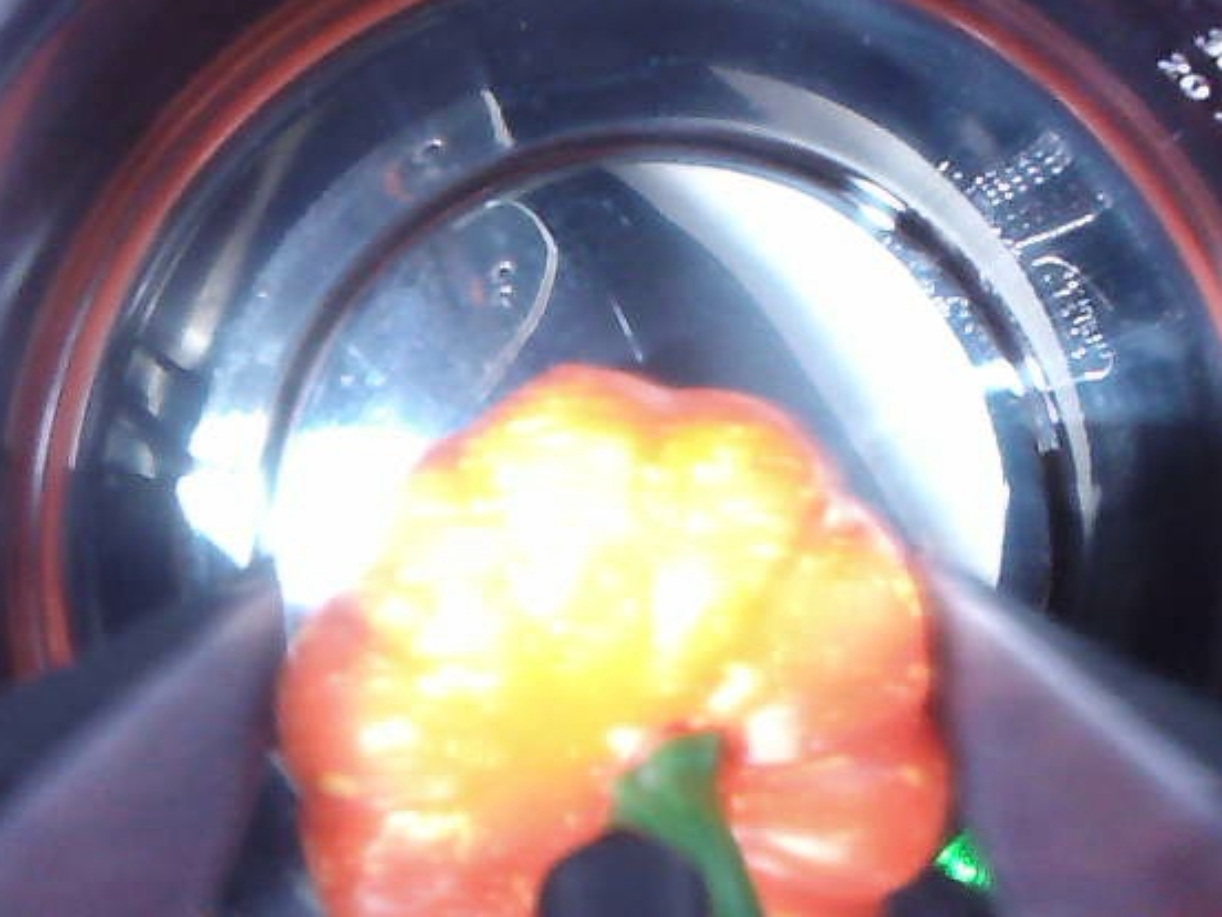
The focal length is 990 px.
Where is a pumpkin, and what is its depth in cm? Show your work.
Location: (612, 676)
Opposite edges: (295, 641), (928, 641)
Apparent span = 928 − 295 = 633 px
Real span ≈ 6.4 cm
Distance from the camera = focal length × real span / apparent span = 990 × 6.4 / 633 = 10.0 cm
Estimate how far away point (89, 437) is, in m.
0.140
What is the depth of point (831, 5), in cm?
14.5
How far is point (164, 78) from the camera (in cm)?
12.8
